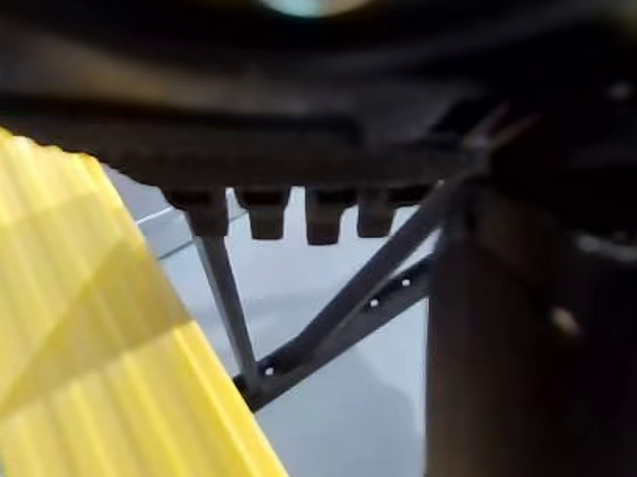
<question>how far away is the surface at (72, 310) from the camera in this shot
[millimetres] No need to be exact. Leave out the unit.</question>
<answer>106</answer>
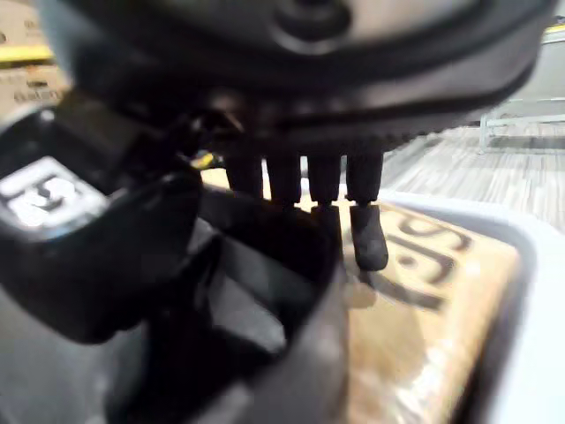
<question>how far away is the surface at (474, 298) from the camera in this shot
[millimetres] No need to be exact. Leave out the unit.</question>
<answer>102</answer>
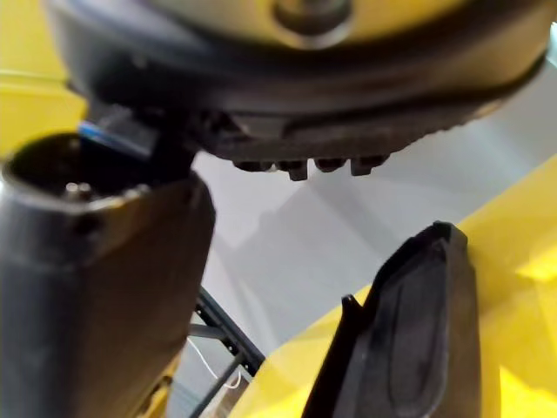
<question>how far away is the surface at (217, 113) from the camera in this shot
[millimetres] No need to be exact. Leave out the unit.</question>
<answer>52</answer>
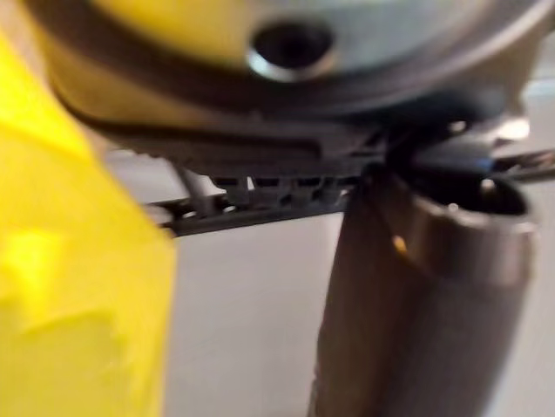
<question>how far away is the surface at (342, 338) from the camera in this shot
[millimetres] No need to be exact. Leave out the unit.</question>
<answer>67</answer>
